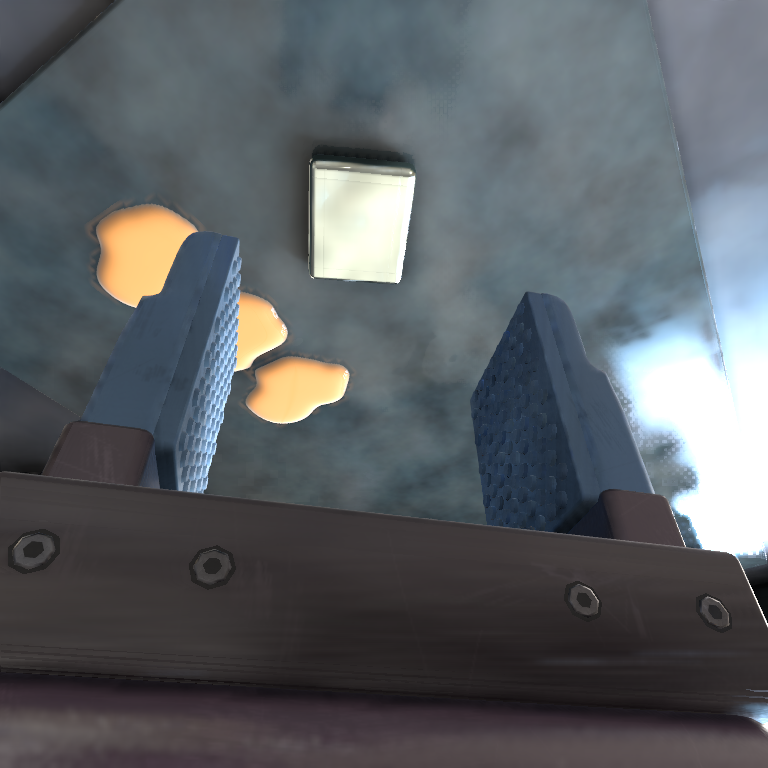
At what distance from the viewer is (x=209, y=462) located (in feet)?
0.37

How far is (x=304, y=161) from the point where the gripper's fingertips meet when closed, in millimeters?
89

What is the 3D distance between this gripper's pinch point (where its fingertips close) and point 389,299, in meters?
0.10

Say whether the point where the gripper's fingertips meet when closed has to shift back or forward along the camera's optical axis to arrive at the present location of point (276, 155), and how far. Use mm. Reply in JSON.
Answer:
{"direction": "forward", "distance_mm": 57}

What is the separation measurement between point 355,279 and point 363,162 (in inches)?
1.79

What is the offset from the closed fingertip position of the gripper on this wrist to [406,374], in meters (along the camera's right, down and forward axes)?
(0.014, 0.008, 0.136)

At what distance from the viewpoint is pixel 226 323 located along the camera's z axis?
10.9cm

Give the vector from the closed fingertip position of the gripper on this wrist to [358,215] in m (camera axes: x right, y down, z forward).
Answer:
(-0.006, -0.046, 0.065)

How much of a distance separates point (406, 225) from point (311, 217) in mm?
34

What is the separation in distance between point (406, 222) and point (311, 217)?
0.03 m

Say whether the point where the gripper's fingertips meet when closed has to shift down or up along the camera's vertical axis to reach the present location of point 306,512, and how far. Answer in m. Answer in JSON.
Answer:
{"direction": "down", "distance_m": 0.028}

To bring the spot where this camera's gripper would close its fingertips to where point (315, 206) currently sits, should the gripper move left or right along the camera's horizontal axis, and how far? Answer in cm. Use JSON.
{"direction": "left", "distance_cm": 2.1}

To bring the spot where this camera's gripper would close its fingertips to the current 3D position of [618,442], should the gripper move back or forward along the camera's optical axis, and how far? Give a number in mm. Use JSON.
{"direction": "back", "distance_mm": 35}

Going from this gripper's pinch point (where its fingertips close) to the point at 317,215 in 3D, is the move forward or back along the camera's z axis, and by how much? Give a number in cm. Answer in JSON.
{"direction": "forward", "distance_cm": 6.5}

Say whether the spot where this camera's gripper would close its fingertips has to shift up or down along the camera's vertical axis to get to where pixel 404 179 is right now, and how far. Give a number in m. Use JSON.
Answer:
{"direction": "up", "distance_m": 0.055}

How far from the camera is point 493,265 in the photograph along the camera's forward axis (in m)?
0.22

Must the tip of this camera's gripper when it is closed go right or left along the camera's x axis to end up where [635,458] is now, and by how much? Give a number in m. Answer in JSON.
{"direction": "right", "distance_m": 0.045}

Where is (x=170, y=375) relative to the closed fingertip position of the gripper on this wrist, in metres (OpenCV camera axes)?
(-0.029, 0.011, -0.047)

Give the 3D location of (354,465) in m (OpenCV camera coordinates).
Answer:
(-0.017, 0.047, 0.322)

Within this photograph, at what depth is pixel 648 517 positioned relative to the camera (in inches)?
3.33
